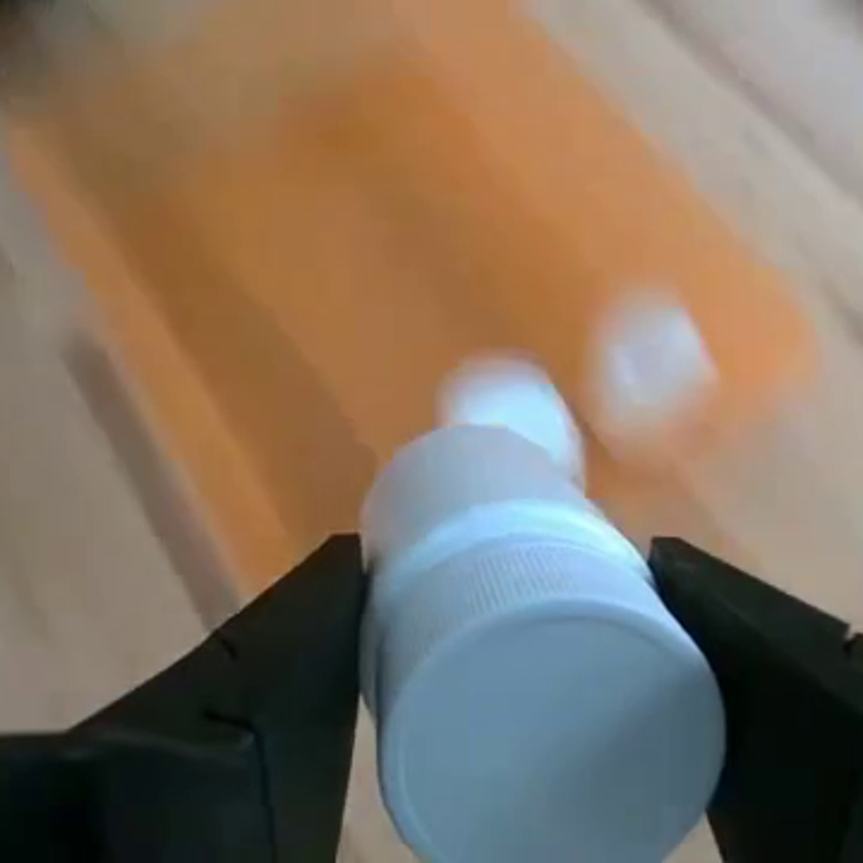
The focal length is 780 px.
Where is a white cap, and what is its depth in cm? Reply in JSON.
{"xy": [540, 691], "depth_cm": 7.3}
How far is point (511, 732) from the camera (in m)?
0.073
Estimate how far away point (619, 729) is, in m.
0.075
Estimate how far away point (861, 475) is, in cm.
27.9
